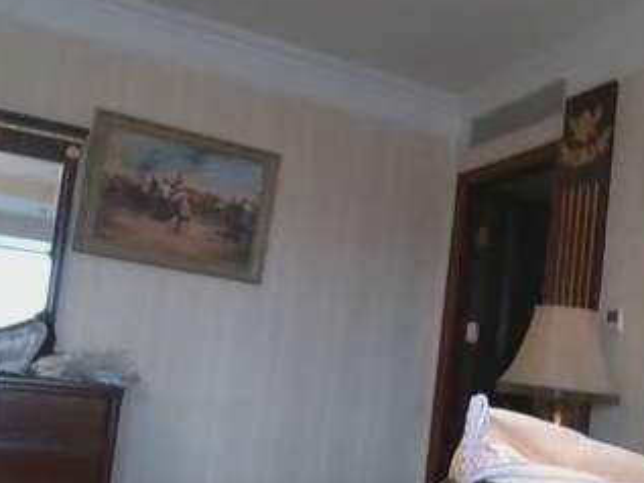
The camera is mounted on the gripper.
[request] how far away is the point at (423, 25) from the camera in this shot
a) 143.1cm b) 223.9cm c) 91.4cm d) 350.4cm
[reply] d)
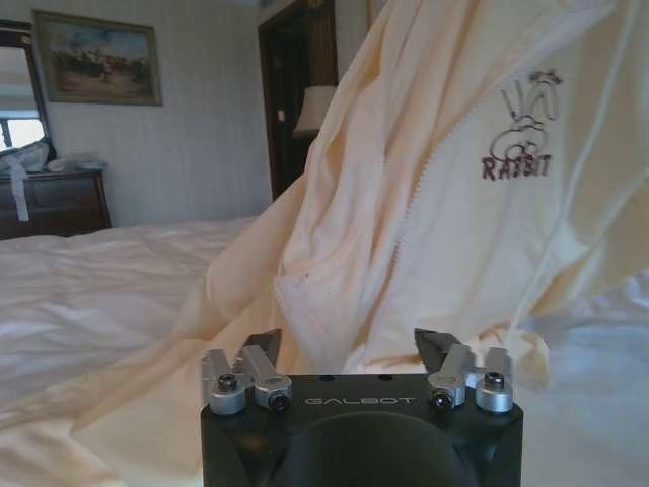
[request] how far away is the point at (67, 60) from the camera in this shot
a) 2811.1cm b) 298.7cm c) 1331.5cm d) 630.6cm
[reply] b)
